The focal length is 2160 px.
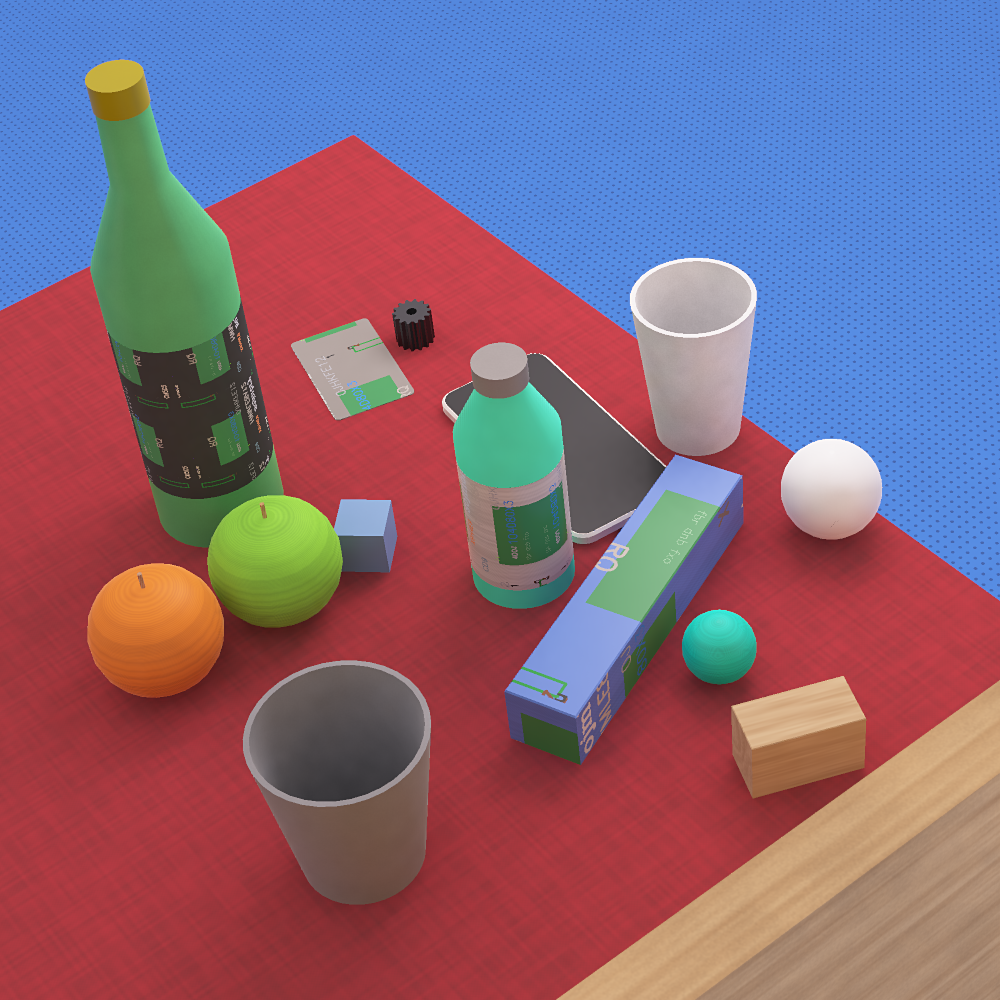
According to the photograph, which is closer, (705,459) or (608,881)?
(608,881)

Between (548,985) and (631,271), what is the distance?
1.497m

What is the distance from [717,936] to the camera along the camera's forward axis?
1.596 feet

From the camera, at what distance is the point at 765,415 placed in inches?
88.61

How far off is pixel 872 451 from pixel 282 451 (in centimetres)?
100.6

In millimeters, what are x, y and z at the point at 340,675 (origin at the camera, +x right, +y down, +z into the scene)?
(-79, 87, 1072)

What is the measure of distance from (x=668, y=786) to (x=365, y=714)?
163 mm

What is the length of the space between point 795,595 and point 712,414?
0.127 metres

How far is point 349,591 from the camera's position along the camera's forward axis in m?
1.239

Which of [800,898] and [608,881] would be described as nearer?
[800,898]

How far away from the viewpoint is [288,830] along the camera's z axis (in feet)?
3.419

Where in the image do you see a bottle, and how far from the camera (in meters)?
(175,324), 1.160 meters

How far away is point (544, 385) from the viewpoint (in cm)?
134.0

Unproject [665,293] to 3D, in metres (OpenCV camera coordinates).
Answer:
(0.098, -0.122, 1.276)

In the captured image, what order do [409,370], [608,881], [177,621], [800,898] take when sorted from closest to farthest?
[800,898]
[608,881]
[177,621]
[409,370]

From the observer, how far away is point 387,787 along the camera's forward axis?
1.010 m

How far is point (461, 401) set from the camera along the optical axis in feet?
4.385

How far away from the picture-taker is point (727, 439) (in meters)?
1.291
